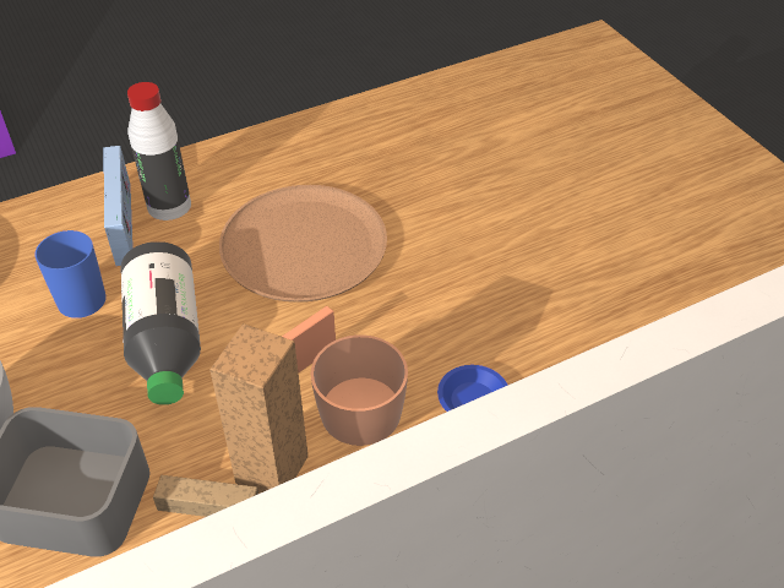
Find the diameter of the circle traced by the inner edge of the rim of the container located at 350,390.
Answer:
7.7 cm
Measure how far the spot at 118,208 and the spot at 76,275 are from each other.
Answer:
9.7 cm
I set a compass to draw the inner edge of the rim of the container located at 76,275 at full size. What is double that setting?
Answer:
5.0 cm
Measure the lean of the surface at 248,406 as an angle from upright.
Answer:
0 deg
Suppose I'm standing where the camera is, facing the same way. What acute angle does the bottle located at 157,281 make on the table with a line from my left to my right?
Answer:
78 deg
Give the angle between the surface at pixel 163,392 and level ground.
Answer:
90 deg
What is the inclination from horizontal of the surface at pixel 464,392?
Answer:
0 deg
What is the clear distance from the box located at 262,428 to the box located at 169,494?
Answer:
0.6 cm
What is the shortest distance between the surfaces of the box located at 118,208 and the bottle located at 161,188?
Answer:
1.7 cm
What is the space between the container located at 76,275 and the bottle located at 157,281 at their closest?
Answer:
2.0 cm
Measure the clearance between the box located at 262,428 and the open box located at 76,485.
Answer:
7.3 cm
